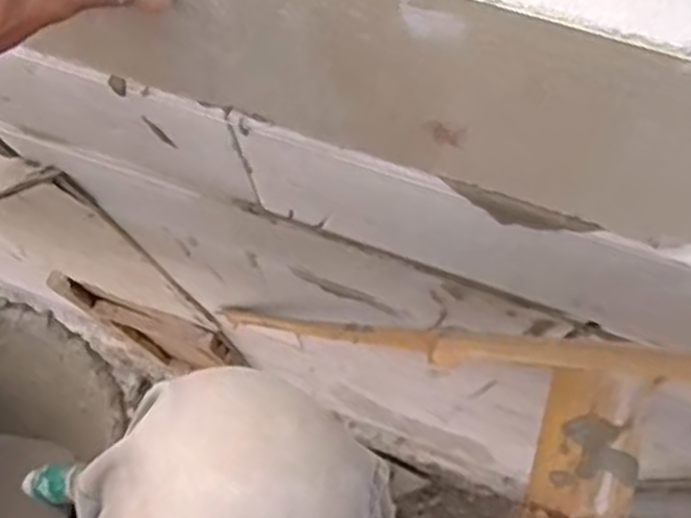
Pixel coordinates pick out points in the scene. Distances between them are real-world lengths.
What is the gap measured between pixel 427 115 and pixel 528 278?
0.25m

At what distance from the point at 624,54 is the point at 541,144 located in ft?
0.32

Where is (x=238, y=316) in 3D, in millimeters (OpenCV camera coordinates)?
(-173, 88, 1261)

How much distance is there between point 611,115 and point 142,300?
143.6 cm

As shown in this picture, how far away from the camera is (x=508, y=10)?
1.034ft

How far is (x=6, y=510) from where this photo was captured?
0.72 meters

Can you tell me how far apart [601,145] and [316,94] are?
16.0 centimetres

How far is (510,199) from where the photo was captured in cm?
50.0

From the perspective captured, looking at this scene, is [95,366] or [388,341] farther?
[388,341]

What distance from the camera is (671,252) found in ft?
1.63

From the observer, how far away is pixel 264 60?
0.44 metres

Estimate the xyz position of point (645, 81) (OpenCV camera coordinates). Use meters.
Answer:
(0.123, -0.074, 0.334)

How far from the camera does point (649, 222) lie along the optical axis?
0.46 m

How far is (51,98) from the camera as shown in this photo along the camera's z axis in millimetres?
678

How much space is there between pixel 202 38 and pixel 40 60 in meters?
0.17

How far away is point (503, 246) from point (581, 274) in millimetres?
58

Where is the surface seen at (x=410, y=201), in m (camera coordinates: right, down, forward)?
(0.045, -0.042, 0.570)

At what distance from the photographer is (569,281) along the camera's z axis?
0.62m

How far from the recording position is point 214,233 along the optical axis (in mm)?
890
